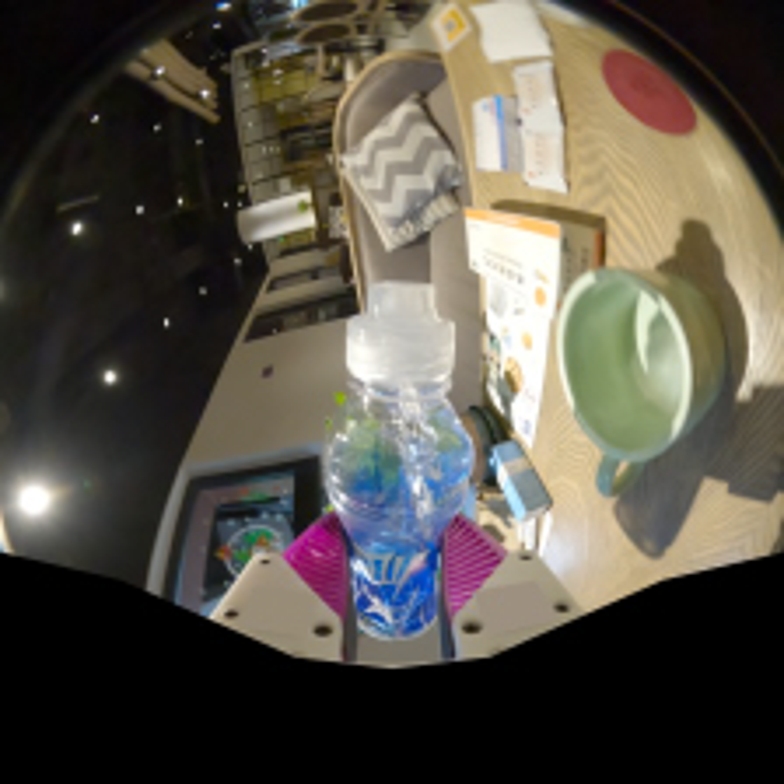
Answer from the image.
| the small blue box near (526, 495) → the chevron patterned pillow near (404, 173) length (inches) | 38.7 |
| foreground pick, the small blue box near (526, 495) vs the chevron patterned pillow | small blue box |
